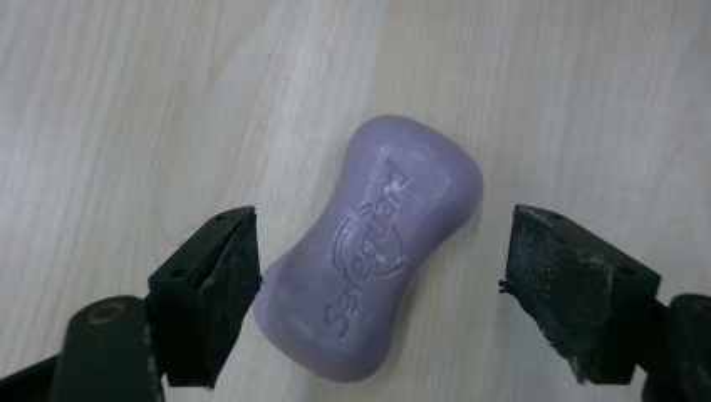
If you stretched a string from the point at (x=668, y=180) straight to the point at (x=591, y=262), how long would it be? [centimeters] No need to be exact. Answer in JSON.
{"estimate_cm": 11}

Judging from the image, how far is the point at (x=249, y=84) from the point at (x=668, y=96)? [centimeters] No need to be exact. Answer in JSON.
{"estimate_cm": 18}

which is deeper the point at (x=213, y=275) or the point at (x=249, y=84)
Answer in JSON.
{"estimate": "point at (x=249, y=84)"}

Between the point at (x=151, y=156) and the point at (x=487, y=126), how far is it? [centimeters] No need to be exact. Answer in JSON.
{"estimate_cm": 15}

